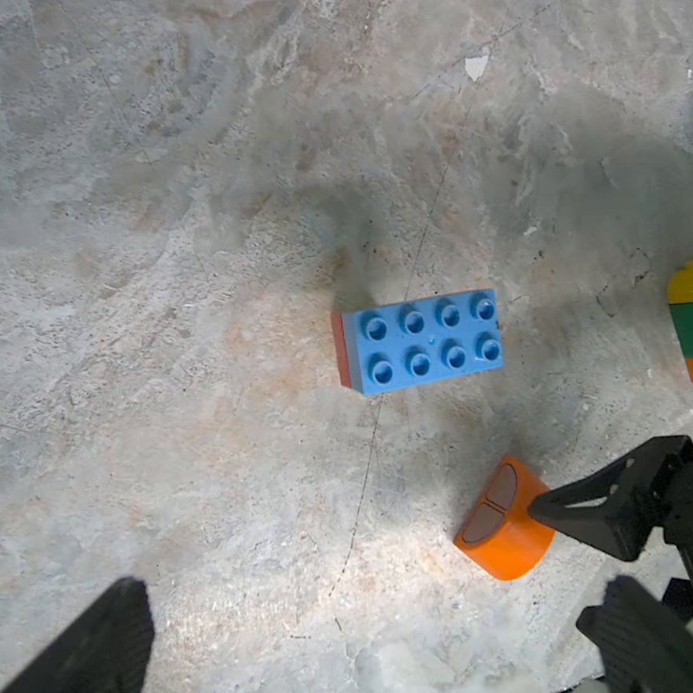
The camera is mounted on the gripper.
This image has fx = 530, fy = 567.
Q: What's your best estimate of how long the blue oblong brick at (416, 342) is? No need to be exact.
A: 3 in end to end.
